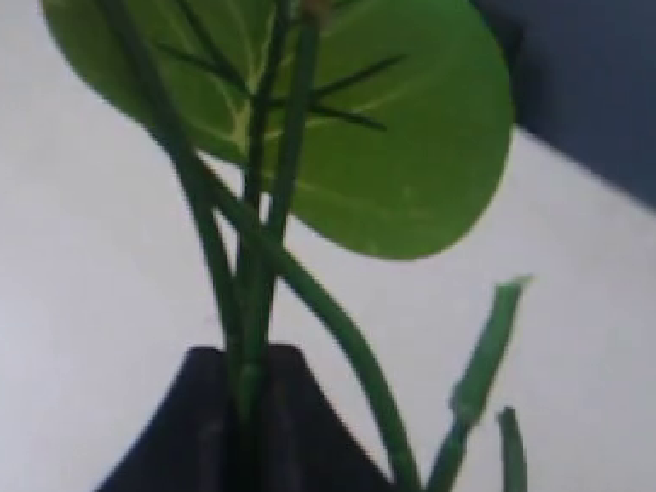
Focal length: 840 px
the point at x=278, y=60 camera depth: 0.12 metres
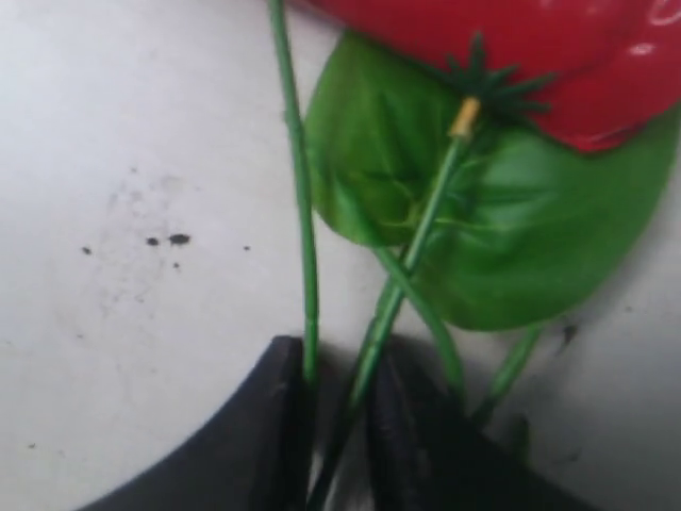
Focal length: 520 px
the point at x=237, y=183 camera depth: 0.11 metres
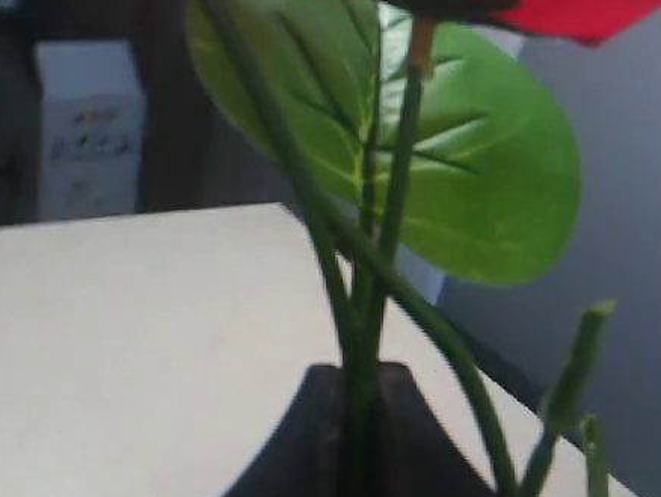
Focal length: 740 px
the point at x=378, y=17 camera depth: 0.12 metres
